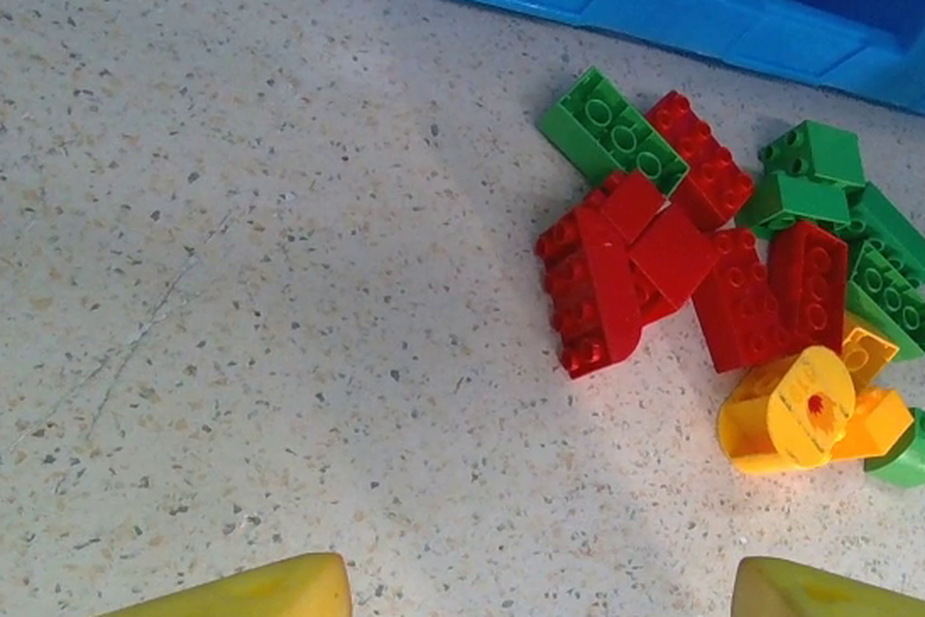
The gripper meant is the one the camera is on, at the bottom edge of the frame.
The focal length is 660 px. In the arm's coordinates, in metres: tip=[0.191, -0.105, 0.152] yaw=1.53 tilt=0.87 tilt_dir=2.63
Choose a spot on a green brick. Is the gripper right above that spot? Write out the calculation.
Green brick: pixel (592, 125)
Where the gripper would land: (335, 560)
Error right in the image ≈ 0.090 m
Error up in the image ≈ 0.180 m
Image right, in the arm's axes = (cos(yaw), sin(yaw)) = (cos(1.53), sin(1.53)) = (0.041, 0.999)
Image up, in the arm's axes = (-sin(yaw), cos(yaw)) = (-0.999, 0.041)
Move = error right * image right + error up * image up = 0.090 * (0.041, 0.999) + 0.180 * (-0.999, 0.041) = (-0.176, 0.097) m
Goal = tip + move = (0.191, -0.105) + (-0.176, 0.097) = (0.015, -0.008) m
Length of the move = sqrt((-0.176)^2 + 0.097^2) = 0.201 m
Lined up (within 0.02 m)? 0.201 >= 0.02, so no
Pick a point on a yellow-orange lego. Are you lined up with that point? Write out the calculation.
Yellow-orange lego: pixel (785, 418)
Where the gripper would land: (335, 560)
Error right in the image ≈ 0.176 m
Error up in the image ≈ 0.057 m
Image right, in the arm's axes = (cos(yaw), sin(yaw)) = (cos(1.53), sin(1.53)) = (0.041, 0.999)
Image up, in the arm's axes = (-sin(yaw), cos(yaw)) = (-0.999, 0.041)
Move = error right * image right + error up * image up = 0.176 * (0.041, 0.999) + 0.057 * (-0.999, 0.041) = (-0.050, 0.178) m
Goal = tip + move = (0.191, -0.105) + (-0.050, 0.178) = (0.141, 0.073) m
Length of the move = sqrt((-0.050)^2 + 0.178^2) = 0.185 m
Lined up (within 0.02 m)? 0.185 >= 0.02, so no
